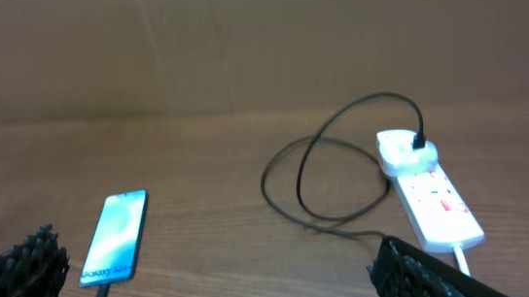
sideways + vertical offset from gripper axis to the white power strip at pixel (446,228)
The alignment correction needed for the white power strip at pixel (446,228) in the end effector's frame is 254 millimetres to the right and 176 millimetres down.
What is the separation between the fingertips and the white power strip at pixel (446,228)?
Distance is 375 millimetres.
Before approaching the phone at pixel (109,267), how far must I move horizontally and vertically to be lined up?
158 millimetres to the left and 268 millimetres down, then it's aligned.
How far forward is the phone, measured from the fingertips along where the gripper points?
Approx. 239 millimetres.
